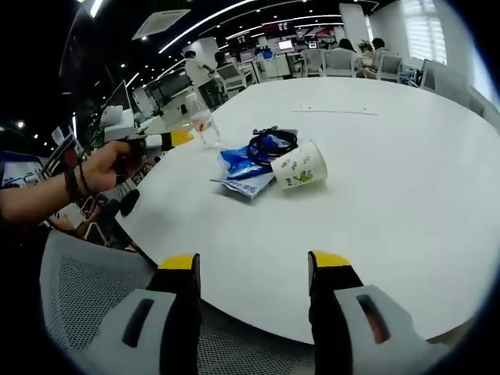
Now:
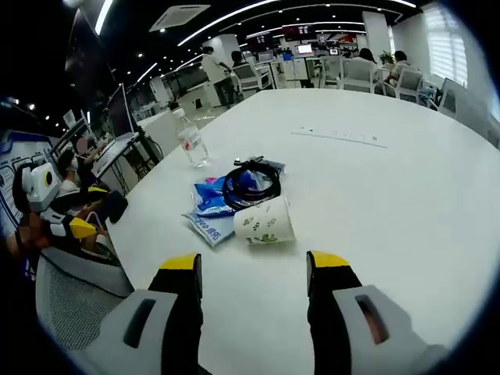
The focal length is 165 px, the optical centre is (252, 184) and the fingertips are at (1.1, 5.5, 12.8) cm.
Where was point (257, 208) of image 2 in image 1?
[290, 153]
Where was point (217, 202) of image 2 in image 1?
[245, 165]
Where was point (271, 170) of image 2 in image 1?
[288, 134]
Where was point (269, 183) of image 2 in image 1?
[288, 144]
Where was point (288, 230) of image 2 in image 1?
[321, 165]
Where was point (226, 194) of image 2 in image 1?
[252, 157]
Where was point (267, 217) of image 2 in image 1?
[302, 156]
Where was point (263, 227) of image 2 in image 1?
[300, 165]
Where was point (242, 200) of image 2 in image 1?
[269, 158]
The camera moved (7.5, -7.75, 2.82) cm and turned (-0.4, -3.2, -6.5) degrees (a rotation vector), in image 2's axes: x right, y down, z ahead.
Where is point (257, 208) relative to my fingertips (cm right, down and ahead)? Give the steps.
In image 1: (290, 153)
Lens distortion: small
With the camera's turn undone = (290, 153) rotated by (0.4, 3.2, 6.5) degrees = (303, 156)
Shift in y = 156 - 208 = -52 px
Pixels from centre = 156 - 184 = -28 px
Depth = (focal length * move down - pixels from centre * move ahead) / shift = (165 * (-7.75) - (-28) * 2.82) / (-52) = (-1278.75 - (-78.96)) / (-52) = -1199.79 / (-52) = 23.1 cm
Right of the camera = (x - centre x) * depth / focal length = (257 - 252) * 23.1 / 165 = 0.7 cm
Down from the camera = (y - centre y) * depth / focal length = (208 - 184) * 23.1 / 165 = 3.4 cm
Offset = (right, down, depth) - fingertips = (0.7, 3.4, 23.1) - (1.1, 5.5, 12.8) = (-0.4, -2.1, 10.3) cm
Would the fingertips close on that exact spot? no
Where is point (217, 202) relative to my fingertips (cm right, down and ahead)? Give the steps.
In image 1: (245, 165)
Lens distortion: small
With the camera's turn undone = (245, 165) rotated by (0.4, 3.2, 6.5) degrees = (256, 164)
Shift in x = 256 - 217 = 39 px
Pixels from centre = 256 - 252 = 4 px
Depth = (focal length * move right - pixels from centre * move ahead) / shift = (165 * 7.5 - 4 * 2.82) / 39 = (1237.5 - 11.28) / 39 = 1226.22 / 39 = 31.4 cm
Right of the camera ~ -6.9 cm
Down from the camera ~ 3.5 cm
Offset = (right, down, depth) - fingertips = (-6.9, 3.5, 31.4) - (1.1, 5.5, 12.8) = (-8.0, -2.0, 18.6) cm
Would the fingertips close on that exact spot? no
